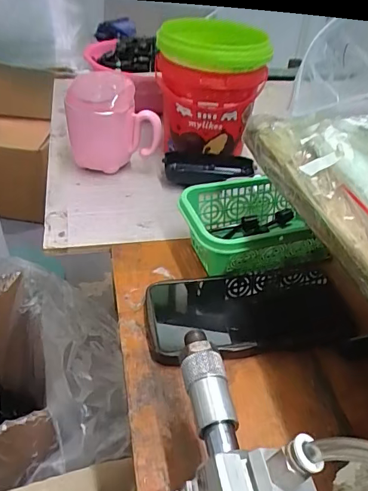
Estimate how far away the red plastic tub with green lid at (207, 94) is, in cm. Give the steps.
Edges: (215, 18), (215, 154)
True span ~ 17.2 cm
Apparent span = 154 - 18 = 136 px
Focal length ~ 430 px
Distance = focal length * true span / apparent span = 430 * 17.2 / 136 = 54.4 cm
